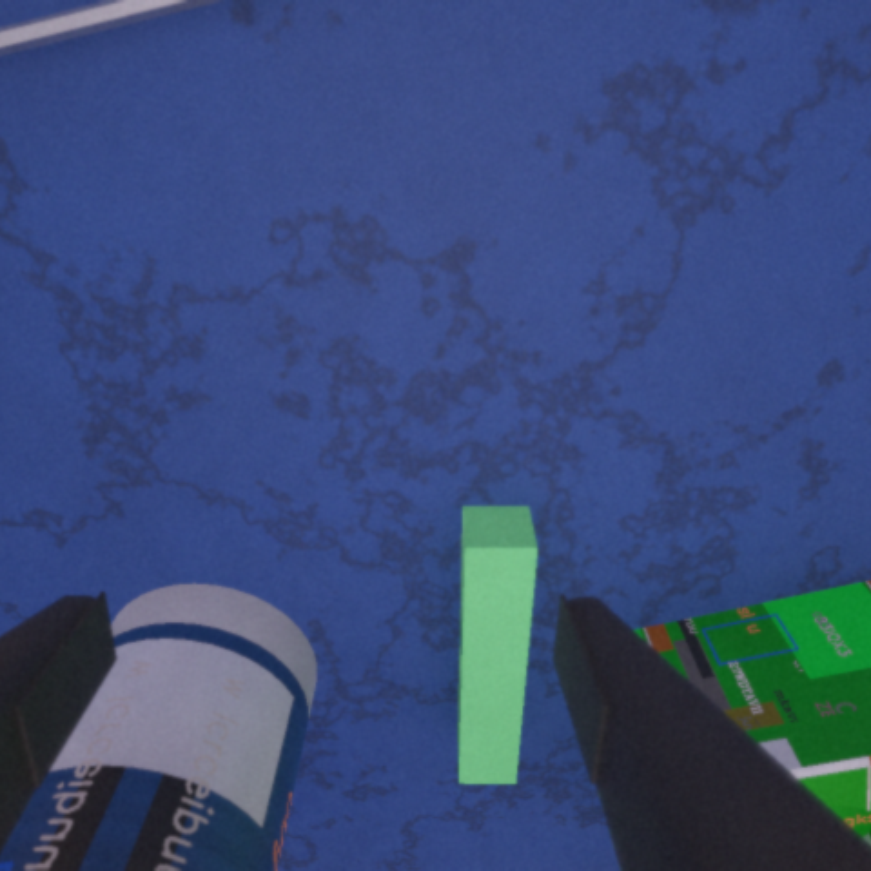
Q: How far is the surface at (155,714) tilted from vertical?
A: 0°.
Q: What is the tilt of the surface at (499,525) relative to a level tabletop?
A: 90°.
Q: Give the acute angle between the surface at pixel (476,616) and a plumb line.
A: 90°.
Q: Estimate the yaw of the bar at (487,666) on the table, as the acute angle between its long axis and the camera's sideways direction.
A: 90°.
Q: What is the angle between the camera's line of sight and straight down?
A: 28°.
